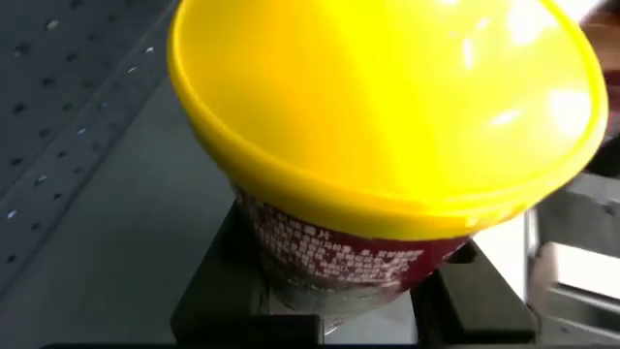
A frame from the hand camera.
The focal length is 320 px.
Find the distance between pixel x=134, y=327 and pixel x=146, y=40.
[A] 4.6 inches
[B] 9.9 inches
[B] 9.9 inches
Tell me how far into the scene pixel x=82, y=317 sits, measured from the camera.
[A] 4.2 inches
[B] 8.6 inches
[B] 8.6 inches
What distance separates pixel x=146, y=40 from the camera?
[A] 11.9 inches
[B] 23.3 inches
[A] 11.9 inches
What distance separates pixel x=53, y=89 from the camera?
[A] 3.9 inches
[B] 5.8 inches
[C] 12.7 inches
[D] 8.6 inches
[D] 8.6 inches
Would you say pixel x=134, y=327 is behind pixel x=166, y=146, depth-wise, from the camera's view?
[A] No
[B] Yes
[A] No
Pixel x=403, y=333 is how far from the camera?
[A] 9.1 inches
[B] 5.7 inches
[A] 9.1 inches
